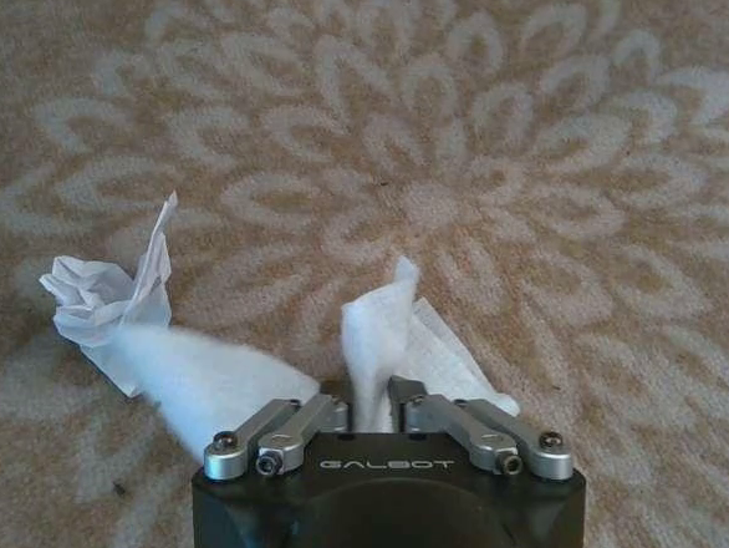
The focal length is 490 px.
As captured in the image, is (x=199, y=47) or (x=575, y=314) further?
(x=199, y=47)

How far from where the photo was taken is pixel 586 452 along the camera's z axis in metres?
0.239

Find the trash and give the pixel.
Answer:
(382,331)

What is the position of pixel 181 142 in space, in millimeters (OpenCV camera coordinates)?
(-108, -77, 285)

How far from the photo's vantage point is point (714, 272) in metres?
0.286

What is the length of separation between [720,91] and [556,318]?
222 millimetres

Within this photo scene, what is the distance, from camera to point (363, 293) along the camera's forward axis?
0.256 m

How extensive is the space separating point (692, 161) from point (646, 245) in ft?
0.257

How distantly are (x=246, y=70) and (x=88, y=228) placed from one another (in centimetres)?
13.9

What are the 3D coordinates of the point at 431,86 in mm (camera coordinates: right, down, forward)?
(44, -123, 323)

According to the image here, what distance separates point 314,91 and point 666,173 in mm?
227

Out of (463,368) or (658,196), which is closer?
(463,368)

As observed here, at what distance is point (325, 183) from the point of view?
0.285m

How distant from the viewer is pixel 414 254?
274 mm

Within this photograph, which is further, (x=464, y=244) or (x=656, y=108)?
(x=656, y=108)

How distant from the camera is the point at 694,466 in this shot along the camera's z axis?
9.54 inches

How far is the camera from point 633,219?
11.61 inches

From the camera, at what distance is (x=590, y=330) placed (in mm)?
265
